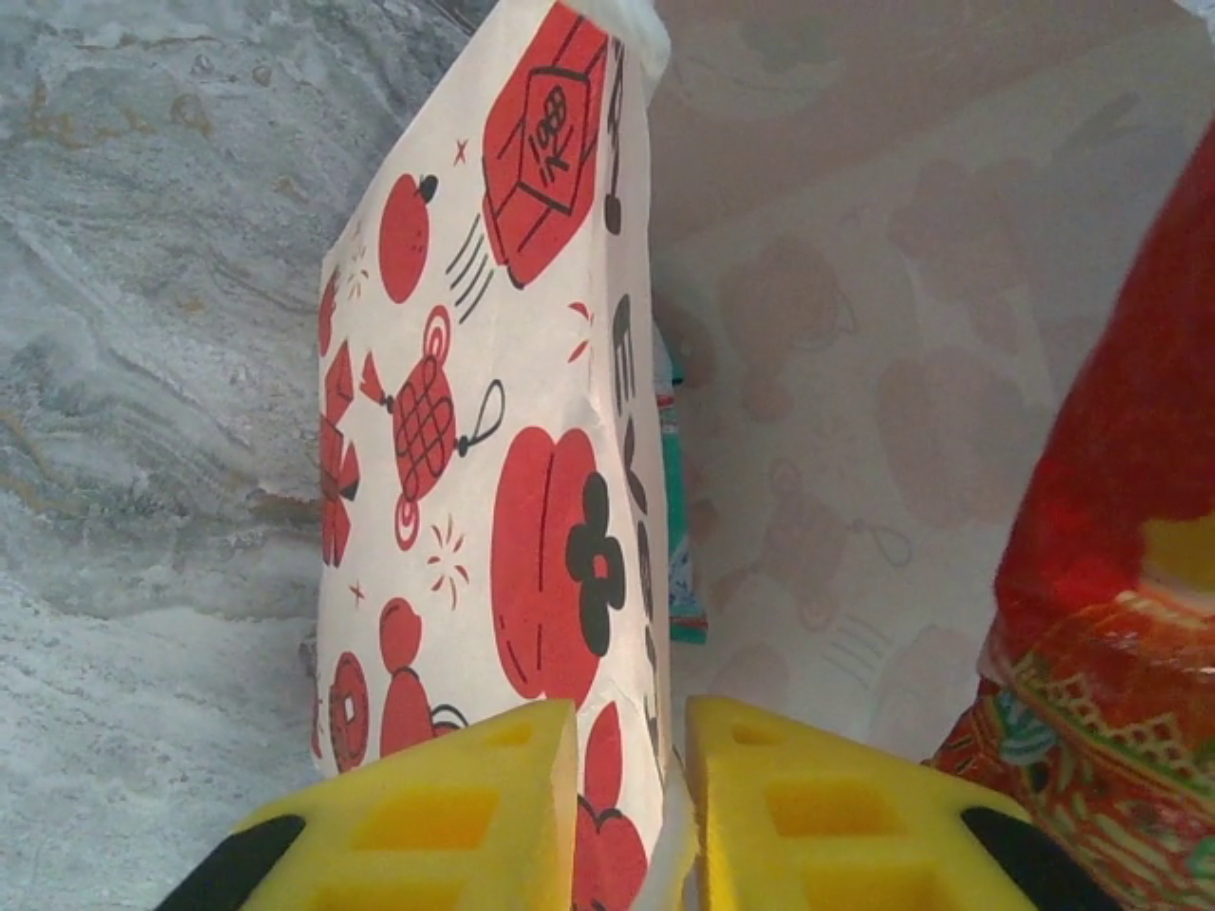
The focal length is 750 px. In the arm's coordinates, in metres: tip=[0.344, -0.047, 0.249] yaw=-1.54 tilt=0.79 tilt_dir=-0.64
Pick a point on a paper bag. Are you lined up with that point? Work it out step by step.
Paper bag: at (496, 579)
Going straight down, the gripper lands at: (600, 727)
Error right in the image ≈ 0.005 m (measured parallel to the ground, though from here the point appears left of the landing spot)
Error up in the image ≈ 0.019 m
Image right, in the arm's axes = (cos(yaw), sin(yaw)) = (cos(-1.54), sin(-1.54)) = (0.031, -1.000)
Image up, in the arm's axes = (-sin(yaw), cos(yaw)) = (1.000, 0.031)
Move = error right · image right + error up · image up = 0.005 · (0.031, -1.000) + 0.019 · (1.000, 0.031) = (0.019, -0.004) m
Goal = tip + move = (0.344, -0.047) + (0.019, -0.004) = (0.363, -0.051) m
Length of the move = √(0.019² + (-0.004)²) = 0.019 m
Lined up (within 0.02 m)? 0.019 < 0.02, so yes
